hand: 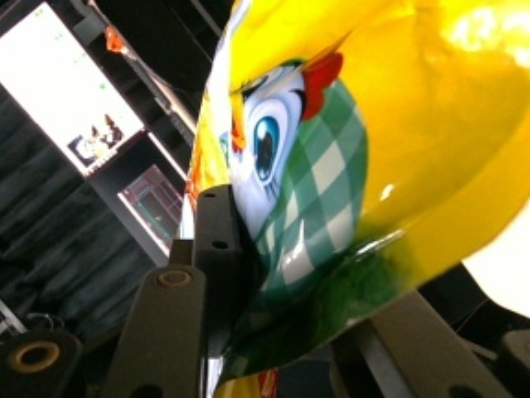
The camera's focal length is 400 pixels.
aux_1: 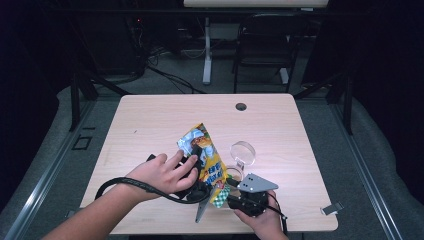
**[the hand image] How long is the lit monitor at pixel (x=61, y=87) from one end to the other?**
2.7 feet.

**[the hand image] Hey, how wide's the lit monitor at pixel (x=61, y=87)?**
1.4 feet.

